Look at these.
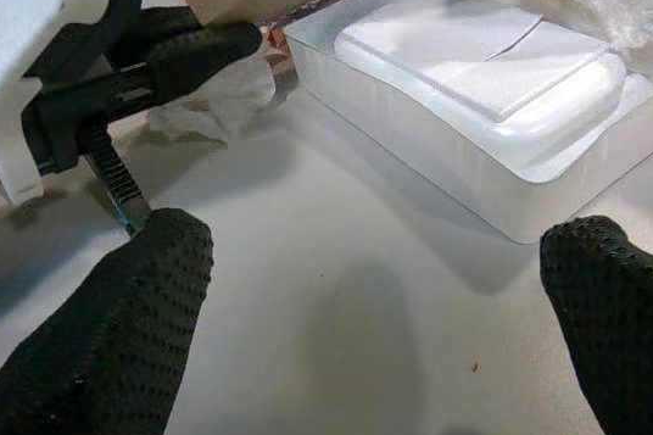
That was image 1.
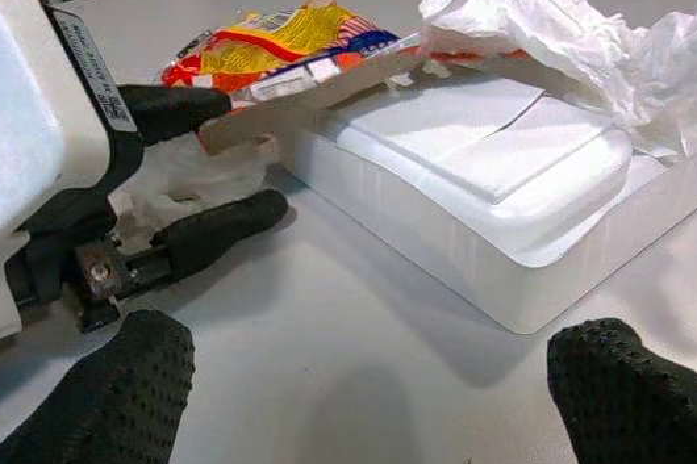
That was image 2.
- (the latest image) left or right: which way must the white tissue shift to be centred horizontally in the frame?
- left
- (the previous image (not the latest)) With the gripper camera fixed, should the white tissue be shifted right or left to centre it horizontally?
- right
